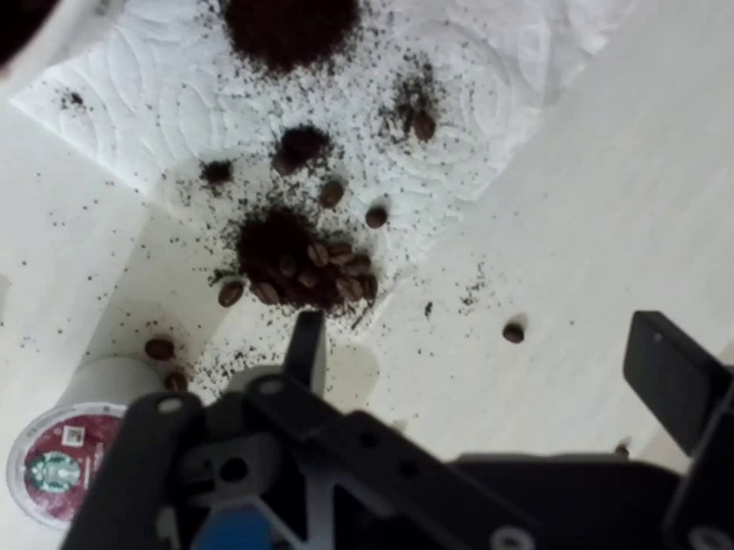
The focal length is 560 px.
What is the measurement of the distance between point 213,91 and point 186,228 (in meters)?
0.050

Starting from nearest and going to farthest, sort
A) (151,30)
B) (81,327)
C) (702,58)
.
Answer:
(151,30) → (81,327) → (702,58)

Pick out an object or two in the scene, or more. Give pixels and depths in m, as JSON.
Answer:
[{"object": "white serviette", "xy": [486, 85], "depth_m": 0.217}]

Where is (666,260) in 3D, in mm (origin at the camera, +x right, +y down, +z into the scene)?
(141, -7, 265)

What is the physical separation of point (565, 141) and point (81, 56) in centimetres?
18.2

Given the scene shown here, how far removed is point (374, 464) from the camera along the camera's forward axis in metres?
0.086

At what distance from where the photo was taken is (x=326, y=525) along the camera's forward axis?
0.327 feet

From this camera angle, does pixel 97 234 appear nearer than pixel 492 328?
Yes

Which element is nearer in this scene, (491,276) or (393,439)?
(393,439)

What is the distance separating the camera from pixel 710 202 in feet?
0.858

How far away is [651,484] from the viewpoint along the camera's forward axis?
3.53 inches

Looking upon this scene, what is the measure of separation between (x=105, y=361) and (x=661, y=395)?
0.185 metres

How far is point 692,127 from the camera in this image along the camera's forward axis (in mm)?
246

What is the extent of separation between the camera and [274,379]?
119 millimetres

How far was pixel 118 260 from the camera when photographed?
204mm

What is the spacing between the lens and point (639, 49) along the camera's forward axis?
229 mm

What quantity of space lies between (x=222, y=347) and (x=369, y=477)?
0.498ft

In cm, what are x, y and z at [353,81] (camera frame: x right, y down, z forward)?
(-0.5, -7.0, 20.4)
